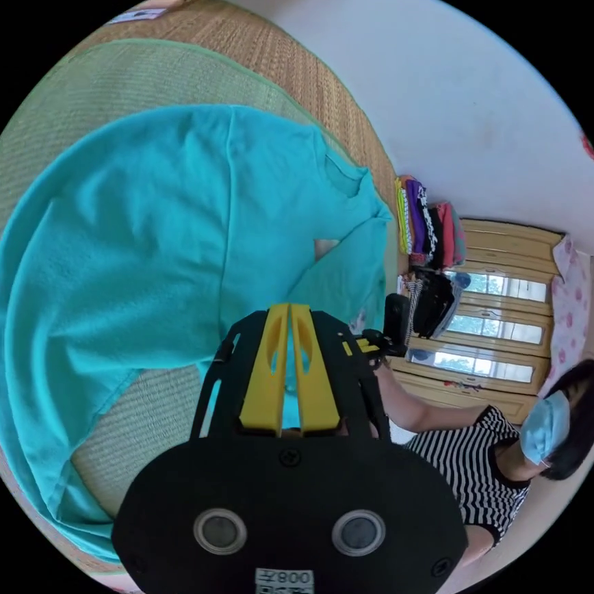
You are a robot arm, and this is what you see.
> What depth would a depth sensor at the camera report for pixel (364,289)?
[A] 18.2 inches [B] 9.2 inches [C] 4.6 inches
[A] 18.2 inches
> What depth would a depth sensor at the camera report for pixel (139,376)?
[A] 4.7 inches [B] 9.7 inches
[A] 4.7 inches
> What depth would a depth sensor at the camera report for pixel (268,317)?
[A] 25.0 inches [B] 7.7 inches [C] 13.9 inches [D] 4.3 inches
[D] 4.3 inches
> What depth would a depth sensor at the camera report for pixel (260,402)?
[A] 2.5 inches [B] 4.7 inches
[A] 2.5 inches
